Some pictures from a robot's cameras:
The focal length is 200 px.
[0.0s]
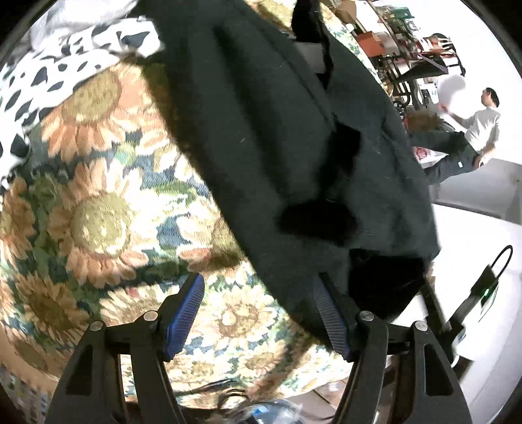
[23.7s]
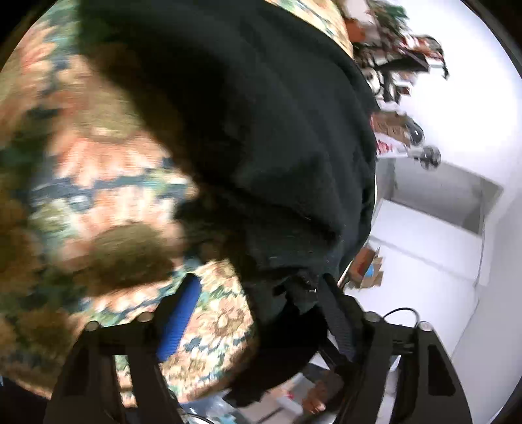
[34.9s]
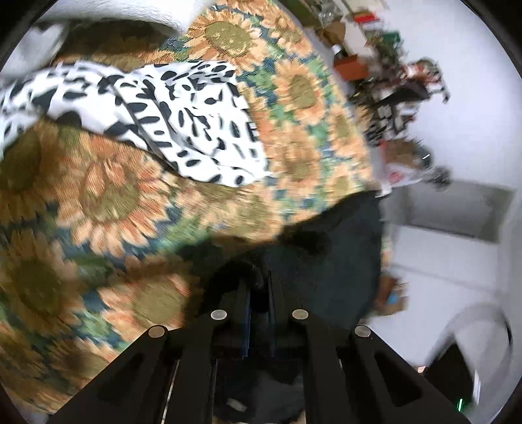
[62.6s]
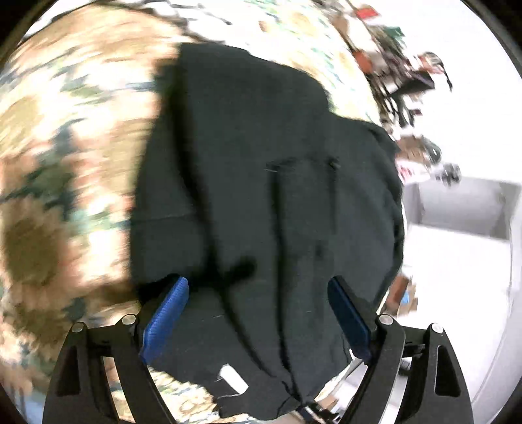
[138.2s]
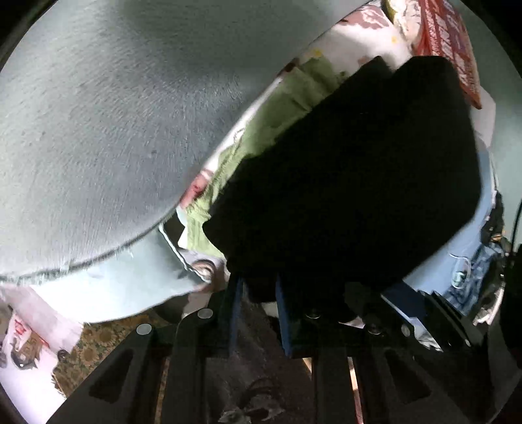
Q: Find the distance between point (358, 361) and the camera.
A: 51 mm.
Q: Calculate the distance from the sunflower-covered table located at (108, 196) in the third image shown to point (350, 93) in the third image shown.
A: 2254 mm.
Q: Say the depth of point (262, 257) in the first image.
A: 158 mm.
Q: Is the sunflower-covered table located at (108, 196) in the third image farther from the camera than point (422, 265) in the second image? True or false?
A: False.
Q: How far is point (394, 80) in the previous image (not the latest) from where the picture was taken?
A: 1284 mm.
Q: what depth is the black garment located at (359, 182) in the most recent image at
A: 97 mm.
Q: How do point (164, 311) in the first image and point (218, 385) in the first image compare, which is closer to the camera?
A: Point (164, 311) in the first image.
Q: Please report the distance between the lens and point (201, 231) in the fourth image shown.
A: 116 mm.
